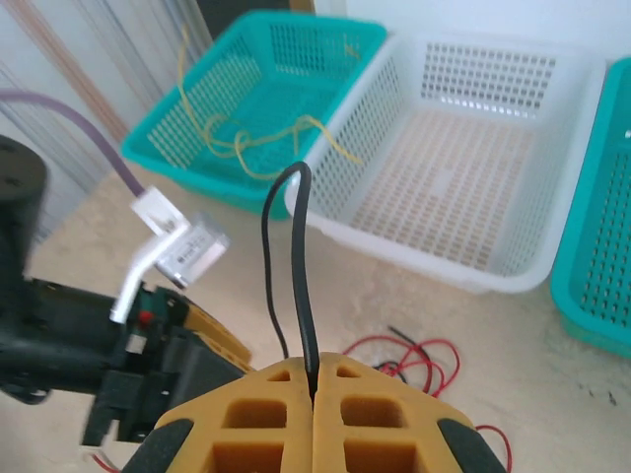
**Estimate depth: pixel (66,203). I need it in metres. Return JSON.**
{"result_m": 0.684}

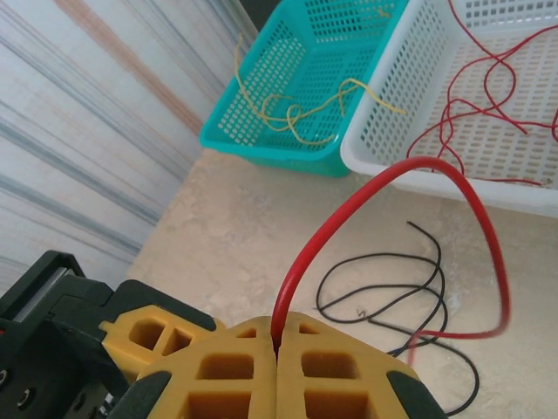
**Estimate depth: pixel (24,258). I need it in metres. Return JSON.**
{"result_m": 0.587}

